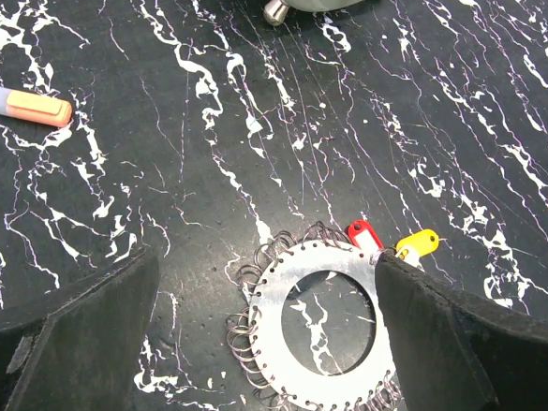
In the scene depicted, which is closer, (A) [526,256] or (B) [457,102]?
(A) [526,256]

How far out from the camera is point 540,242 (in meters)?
0.392

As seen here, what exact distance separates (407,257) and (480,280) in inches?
3.25

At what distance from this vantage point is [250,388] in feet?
0.927

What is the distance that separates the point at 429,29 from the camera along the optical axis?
0.462m

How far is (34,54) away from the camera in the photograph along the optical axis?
33.2cm

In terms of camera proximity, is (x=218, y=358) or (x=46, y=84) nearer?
(x=218, y=358)

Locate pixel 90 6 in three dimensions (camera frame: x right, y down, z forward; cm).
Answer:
(-18.3, -19.9, 36.2)

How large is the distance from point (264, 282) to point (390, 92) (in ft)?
0.848

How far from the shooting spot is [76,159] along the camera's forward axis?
0.309 m

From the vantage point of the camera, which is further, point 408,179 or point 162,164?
point 408,179

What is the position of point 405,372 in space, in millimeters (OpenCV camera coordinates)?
(41, 52, 113)

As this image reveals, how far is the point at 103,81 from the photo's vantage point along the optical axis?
1.111 ft

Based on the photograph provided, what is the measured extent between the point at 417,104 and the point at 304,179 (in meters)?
0.171

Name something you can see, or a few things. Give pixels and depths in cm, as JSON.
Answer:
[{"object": "red key", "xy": [362, 234], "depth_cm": 33.9}, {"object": "yellow key", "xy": [417, 242], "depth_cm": 35.1}, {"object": "orange-tipped stick", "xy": [25, 105], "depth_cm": 30.2}]

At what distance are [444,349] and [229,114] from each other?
12.15 inches

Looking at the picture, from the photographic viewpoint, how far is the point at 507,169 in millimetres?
415

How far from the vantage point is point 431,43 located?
17.90 inches
